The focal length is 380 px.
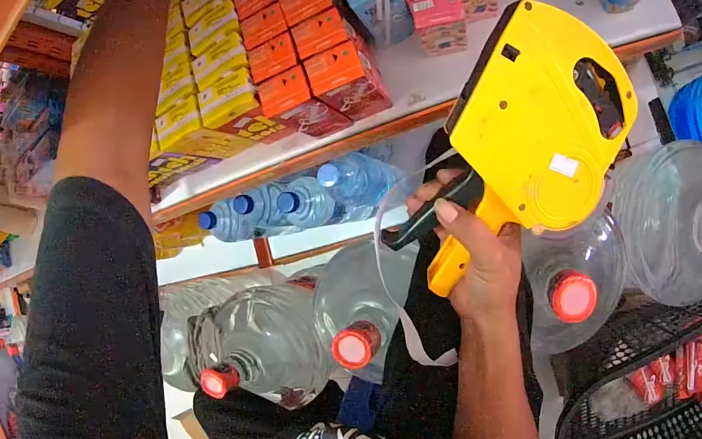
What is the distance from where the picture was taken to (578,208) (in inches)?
9.34

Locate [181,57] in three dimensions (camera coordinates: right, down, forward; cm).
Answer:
(-18.8, -17.8, 35.8)

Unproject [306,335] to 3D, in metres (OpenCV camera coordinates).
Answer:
(-0.085, 0.231, 0.717)

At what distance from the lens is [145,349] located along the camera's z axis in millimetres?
195

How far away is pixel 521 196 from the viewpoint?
0.789 feet

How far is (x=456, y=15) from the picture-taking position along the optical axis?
300 mm

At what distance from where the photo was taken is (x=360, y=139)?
1.486 ft

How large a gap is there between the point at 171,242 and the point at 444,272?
2.566ft

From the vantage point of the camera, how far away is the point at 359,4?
0.980 feet

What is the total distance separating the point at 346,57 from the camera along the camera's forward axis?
30.4cm

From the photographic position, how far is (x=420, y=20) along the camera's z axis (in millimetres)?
313

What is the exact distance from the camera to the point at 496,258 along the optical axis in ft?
0.834

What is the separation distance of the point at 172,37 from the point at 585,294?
0.560 metres

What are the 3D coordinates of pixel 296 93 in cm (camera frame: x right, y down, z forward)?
(-4.9, -11.4, 32.2)
